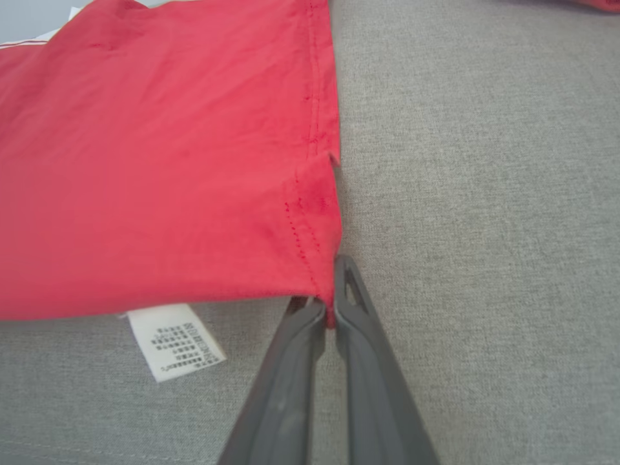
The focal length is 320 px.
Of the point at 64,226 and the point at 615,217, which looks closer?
the point at 615,217

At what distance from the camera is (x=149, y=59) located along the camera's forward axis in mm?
241

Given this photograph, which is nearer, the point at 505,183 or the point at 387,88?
the point at 505,183

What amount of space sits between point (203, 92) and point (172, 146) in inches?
1.92

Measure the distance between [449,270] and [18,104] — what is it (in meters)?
0.289

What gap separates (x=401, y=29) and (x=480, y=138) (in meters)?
0.122

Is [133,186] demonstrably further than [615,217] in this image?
Yes

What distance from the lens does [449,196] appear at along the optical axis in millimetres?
156

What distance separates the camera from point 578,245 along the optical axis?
131mm

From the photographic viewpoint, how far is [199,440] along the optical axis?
12.8 centimetres

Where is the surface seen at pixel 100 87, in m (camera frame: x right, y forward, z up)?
(-0.139, 0.228, 0.096)

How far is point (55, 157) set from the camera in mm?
198

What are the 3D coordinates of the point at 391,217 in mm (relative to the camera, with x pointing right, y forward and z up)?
(41, 157, 8)

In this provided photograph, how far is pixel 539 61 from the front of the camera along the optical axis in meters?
0.193

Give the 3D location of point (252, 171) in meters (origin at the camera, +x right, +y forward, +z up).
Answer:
(-0.030, 0.174, 0.032)

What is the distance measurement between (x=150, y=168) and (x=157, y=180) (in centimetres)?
1.1

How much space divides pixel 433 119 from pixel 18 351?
25.5 cm

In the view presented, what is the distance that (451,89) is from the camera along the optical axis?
192 mm

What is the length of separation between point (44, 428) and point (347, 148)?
203 millimetres

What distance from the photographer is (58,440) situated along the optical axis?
141mm

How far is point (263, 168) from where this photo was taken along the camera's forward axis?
17.5cm
